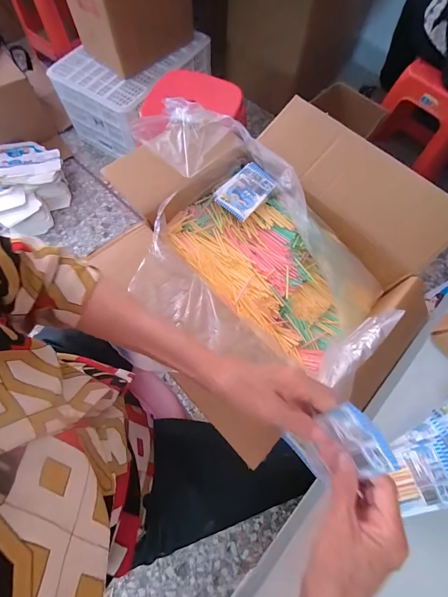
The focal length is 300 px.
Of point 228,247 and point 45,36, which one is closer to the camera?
point 228,247

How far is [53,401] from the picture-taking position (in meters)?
0.272

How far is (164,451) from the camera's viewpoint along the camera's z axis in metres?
0.550

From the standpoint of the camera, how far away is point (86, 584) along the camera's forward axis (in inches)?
8.85

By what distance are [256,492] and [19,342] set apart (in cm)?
43.9

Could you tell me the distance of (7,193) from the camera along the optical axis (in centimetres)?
125.1

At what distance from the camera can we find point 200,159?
534 mm

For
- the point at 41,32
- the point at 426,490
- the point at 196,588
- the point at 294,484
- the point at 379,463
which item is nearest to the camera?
the point at 379,463

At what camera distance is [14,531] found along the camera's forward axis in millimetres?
203

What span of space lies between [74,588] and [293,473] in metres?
0.375

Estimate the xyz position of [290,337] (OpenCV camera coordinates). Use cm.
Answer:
(12.0, 6.9, 53.4)

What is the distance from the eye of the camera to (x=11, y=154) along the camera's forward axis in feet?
4.211

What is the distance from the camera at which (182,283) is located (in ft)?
1.498

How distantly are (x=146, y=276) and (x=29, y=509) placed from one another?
299 mm

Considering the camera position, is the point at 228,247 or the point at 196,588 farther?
the point at 196,588

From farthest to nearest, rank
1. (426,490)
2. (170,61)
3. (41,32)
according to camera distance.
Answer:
(41,32), (170,61), (426,490)

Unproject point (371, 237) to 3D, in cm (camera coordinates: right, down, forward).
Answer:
(26.7, -11.2, 53.0)

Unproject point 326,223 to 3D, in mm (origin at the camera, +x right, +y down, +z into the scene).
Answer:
(195, -145, 555)

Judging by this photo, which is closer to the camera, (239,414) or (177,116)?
(239,414)

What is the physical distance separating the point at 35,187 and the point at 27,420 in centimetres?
129.8

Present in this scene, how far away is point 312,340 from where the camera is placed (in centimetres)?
54.9

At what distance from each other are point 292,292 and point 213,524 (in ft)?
1.320

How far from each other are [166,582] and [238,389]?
96.8 centimetres
